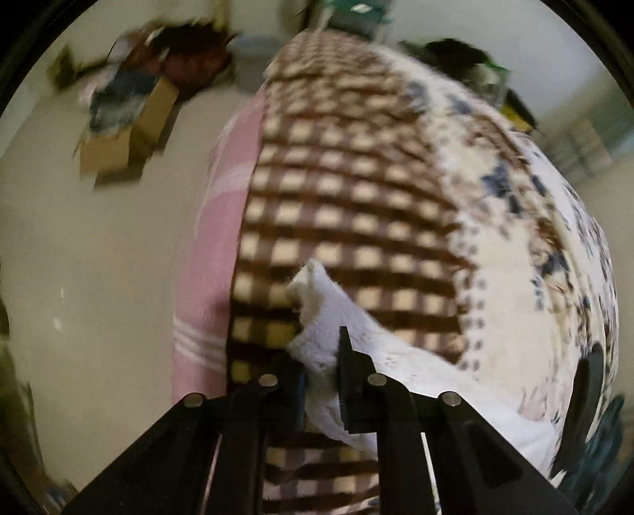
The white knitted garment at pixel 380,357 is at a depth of 13.3 centimeters.
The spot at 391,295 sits 16.1 centimeters from the camera.
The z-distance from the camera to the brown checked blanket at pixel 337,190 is 17.4 centimeters.
